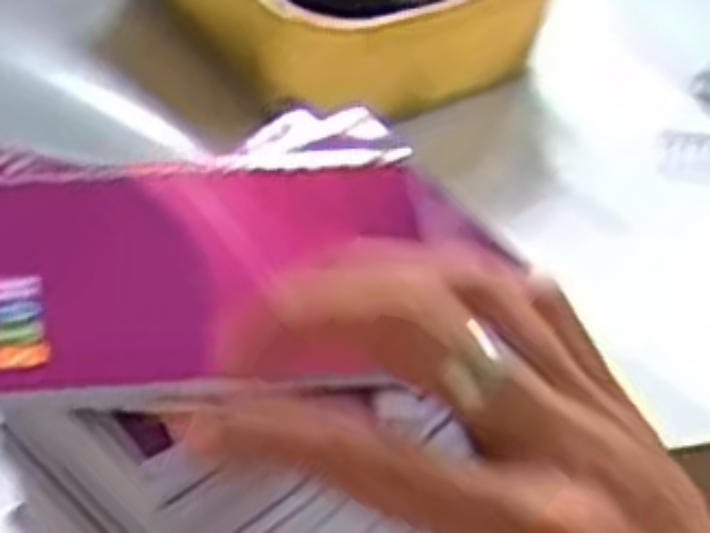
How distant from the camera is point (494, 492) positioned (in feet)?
0.892

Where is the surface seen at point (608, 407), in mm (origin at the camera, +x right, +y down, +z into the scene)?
(52, 29, 305)

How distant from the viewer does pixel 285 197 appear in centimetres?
40.2

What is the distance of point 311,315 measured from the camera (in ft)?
0.961

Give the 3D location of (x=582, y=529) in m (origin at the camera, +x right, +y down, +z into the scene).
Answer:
(0.042, 0.049, 0.271)

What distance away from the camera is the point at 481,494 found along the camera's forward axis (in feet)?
0.892

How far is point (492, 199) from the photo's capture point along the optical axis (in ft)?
2.188

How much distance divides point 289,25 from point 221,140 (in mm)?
78

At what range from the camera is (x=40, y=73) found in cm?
66.6

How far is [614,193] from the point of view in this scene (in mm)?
658

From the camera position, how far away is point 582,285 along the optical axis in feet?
2.098

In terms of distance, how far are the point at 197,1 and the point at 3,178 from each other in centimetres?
31.0

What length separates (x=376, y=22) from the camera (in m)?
0.602

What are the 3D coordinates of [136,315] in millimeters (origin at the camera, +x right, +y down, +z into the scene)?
(-57, 13, 366)
